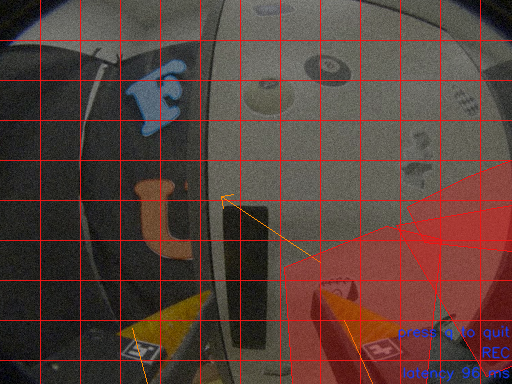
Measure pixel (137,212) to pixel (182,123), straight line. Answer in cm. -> 38.9 cm
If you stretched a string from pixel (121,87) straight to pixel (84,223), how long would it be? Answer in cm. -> 68.3 cm
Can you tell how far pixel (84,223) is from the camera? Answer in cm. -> 65.2 cm
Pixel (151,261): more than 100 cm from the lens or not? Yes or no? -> no
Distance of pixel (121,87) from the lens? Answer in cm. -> 72.2 cm
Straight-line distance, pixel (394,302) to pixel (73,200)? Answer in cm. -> 94.2 cm
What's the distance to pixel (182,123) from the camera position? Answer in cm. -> 71.6 cm
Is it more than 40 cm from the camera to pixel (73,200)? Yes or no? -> yes
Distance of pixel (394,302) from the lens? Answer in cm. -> 16.1 cm
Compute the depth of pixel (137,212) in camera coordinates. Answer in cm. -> 66.8 cm
